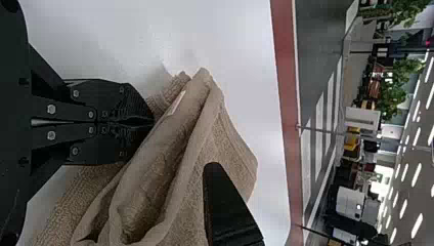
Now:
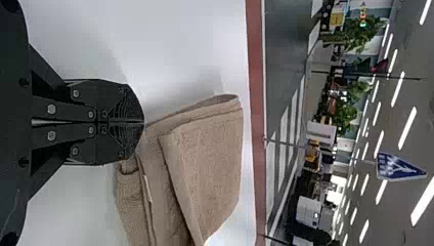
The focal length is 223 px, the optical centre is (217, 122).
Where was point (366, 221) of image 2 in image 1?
[420, 215]
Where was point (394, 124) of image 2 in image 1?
out of view
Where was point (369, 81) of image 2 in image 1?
[420, 58]
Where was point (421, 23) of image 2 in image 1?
out of view
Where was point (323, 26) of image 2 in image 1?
[363, 0]
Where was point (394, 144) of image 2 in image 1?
out of view
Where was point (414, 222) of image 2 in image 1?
out of view
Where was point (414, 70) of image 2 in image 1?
out of view
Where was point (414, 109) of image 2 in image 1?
out of view
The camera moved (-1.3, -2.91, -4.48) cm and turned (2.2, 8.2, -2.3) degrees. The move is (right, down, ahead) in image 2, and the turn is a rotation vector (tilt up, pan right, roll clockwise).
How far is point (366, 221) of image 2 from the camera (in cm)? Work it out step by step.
Match in image 1: (420, 215)
Lens distortion: small
Without the rotation = (420, 215) rotated by (-2.2, -8.2, 2.3) degrees = (367, 221)
Disparity in x = 367 - 366 = 1 px, too small to triangulate
Estimated depth ≈ 710.5 cm
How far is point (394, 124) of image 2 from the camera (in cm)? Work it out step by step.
Match in image 1: out of view, so can't triangulate
Estimated depth ≈ 680.6 cm
